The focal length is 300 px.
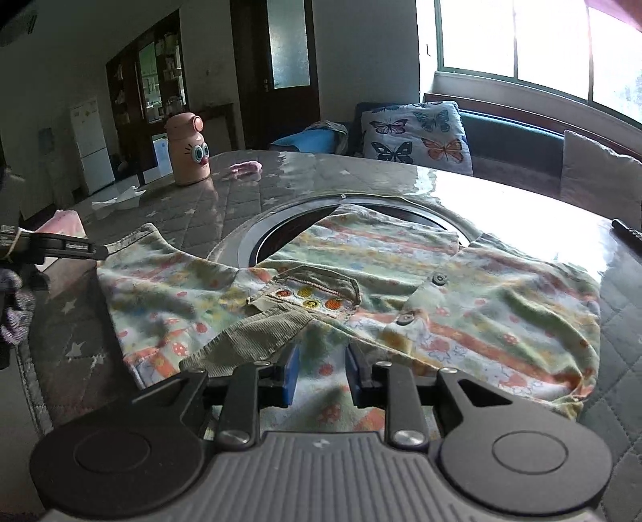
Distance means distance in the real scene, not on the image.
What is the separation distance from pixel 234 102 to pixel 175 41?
1437 mm

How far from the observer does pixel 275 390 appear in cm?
8.9

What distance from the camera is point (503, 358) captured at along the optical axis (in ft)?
0.586

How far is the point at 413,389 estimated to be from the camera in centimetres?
7.6

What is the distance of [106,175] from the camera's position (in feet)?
11.261

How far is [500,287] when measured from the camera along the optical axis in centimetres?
23.6

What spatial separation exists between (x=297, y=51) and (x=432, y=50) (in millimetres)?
1201

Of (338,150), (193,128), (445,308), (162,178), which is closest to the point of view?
(445,308)

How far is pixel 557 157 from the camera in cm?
121.9

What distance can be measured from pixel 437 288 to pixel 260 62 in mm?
2945

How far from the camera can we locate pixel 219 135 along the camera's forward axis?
2656mm

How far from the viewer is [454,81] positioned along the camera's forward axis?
1867mm

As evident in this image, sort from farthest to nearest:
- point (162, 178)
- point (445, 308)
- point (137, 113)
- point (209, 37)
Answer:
point (137, 113) → point (209, 37) → point (162, 178) → point (445, 308)

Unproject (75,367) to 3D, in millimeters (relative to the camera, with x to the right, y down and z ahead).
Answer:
(-221, 80, 191)

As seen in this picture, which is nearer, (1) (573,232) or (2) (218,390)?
(2) (218,390)

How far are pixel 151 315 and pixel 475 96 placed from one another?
8.538ft

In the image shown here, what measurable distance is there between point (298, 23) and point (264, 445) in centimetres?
300.0

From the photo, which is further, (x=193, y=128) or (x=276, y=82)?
(x=276, y=82)

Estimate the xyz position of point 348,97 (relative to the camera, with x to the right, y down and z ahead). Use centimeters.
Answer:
(20.2, -130.6, 187.2)

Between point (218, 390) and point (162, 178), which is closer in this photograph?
point (218, 390)

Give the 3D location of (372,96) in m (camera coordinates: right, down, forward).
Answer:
(0.360, -1.269, 1.786)

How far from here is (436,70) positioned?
1948 mm

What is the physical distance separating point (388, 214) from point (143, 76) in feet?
15.218
